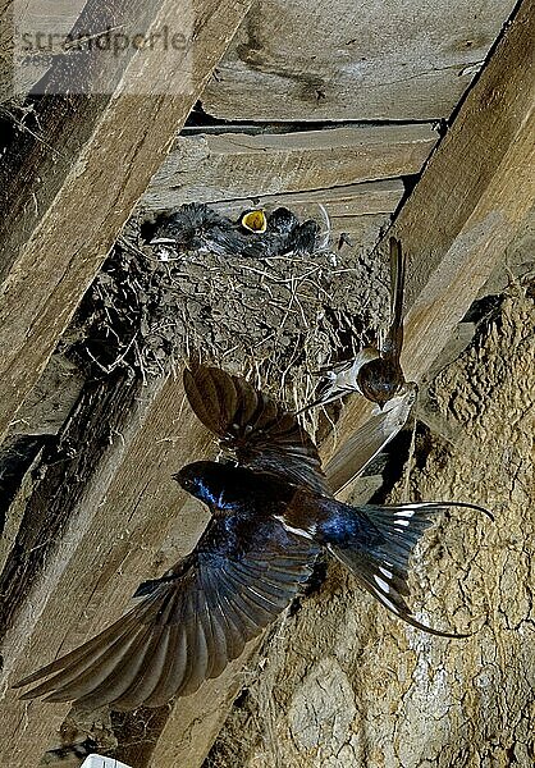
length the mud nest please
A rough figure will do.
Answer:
18 cm
